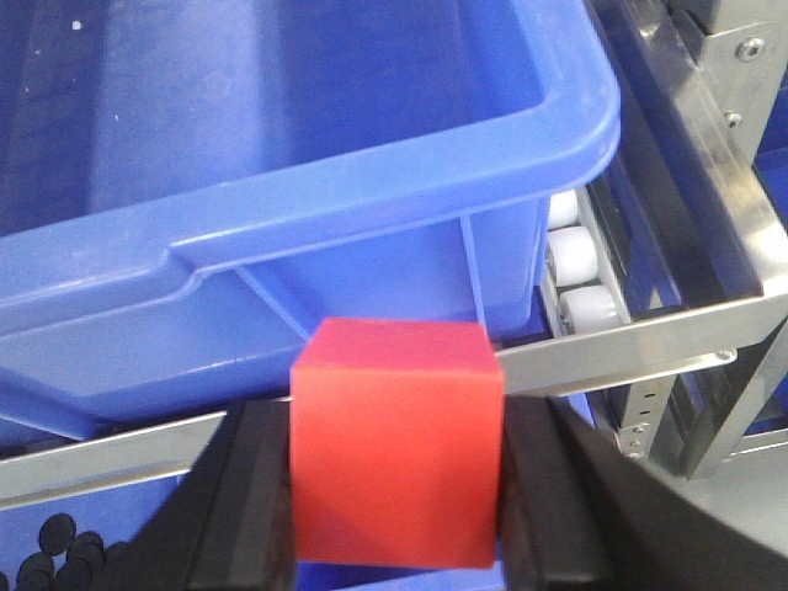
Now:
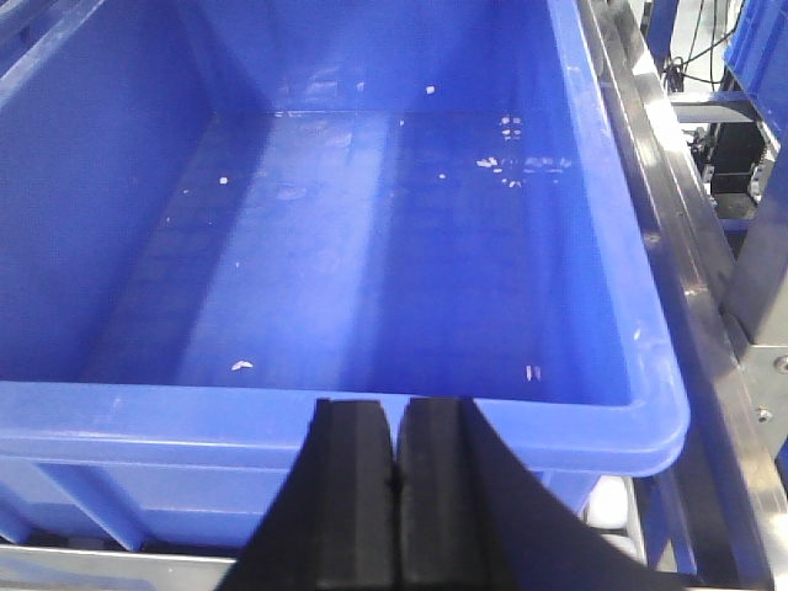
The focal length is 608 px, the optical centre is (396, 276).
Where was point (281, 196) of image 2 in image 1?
[145, 24]
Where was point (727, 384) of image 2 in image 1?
[687, 94]
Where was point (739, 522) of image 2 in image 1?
[717, 236]
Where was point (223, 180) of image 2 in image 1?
[76, 25]
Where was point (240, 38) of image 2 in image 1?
out of view
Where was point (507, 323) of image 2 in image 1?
[434, 97]
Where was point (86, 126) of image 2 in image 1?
out of view
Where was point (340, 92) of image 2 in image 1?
out of view
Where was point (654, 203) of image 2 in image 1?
out of view
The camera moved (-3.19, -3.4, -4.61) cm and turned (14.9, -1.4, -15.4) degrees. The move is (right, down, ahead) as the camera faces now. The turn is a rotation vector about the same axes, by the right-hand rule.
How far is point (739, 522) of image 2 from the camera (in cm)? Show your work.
Match in image 1: (717, 236)
Lens distortion: small
Without the rotation = (717, 236) rotated by (-14.9, 1.4, 15.4) degrees = (725, 489)
Shift in y = 489 − 522 = -33 px
Pixels from centre = 489 − 276 = 213 px
Depth = (focal length × move down − pixels from centre × move ahead) ÷ shift = (608 × (-3.4) − 213 × (-4.61)) ÷ (-33) = (-2067.2 − (-981.93)) ÷ (-33) = -1085.27 ÷ (-33) = 32.9 cm
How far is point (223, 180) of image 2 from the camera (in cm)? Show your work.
Match in image 1: (76, 25)
Lens distortion: small
Without the rotation = (76, 25) rotated by (-14.9, 1.4, 15.4) degrees = (170, 130)
Shift in x = 170 − 223 = -53 px
Pixels from centre = 170 − 396 = -226 px
Depth = (focal length × move right − pixels from centre × move ahead) ÷ shift = (608 × (-3.19) − (-226) × (-4.61)) ÷ (-53) = (-1939.52 − 1041.86) ÷ (-53) = -2981.38 ÷ (-53) = 56.3 cm
